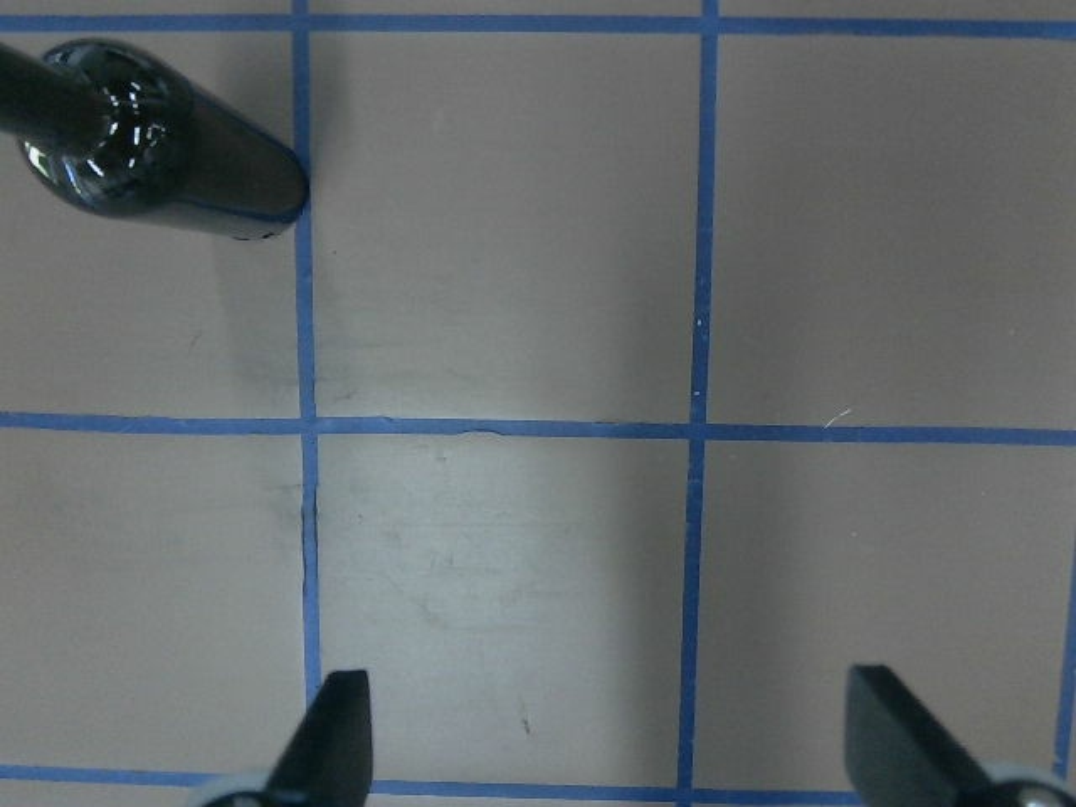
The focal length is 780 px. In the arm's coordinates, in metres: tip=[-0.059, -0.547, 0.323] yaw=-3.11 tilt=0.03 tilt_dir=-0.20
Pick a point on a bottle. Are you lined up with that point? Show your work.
Bottle: at (131, 143)
Spot straight below the gripper: (580, 447)
Error right in the image ~ -0.176 m
Error up in the image ~ 0.148 m
Image right, in the arm's axes = (cos(yaw), sin(yaw)) = (cos(-3.11), sin(-3.11)) = (-1.000, -0.032)
Image up, in the arm's axes = (-sin(yaw), cos(yaw)) = (0.032, -1.000)
Move = error right * image right + error up * image up = -0.176 * (-1.000, -0.032) + 0.148 * (0.032, -1.000) = (0.181, -0.142) m
New position = tip + move = (-0.059, -0.547) + (0.181, -0.142) = (0.122, -0.689) m
Length of the move = sqrt(0.181**2 + (-0.142)**2) = 0.230 m
Lined up (within 0.02 m)? 0.230 >= 0.02, so no
